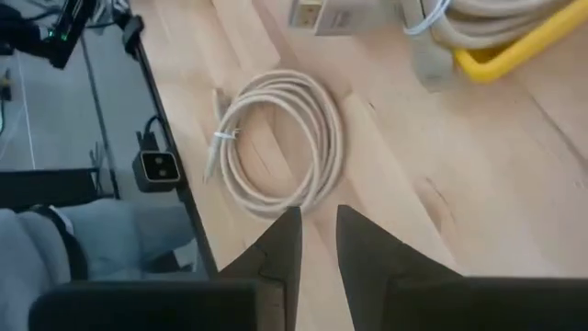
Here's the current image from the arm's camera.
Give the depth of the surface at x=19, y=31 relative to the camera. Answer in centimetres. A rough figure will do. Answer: 58 cm
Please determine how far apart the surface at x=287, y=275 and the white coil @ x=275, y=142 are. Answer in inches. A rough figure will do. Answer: 10 in
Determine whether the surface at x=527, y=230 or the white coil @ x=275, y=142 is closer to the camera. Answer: the surface at x=527, y=230
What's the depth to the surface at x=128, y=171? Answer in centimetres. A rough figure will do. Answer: 209 cm
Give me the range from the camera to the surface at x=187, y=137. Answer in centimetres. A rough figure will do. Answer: 39 cm
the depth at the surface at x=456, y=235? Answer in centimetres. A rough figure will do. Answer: 21 cm
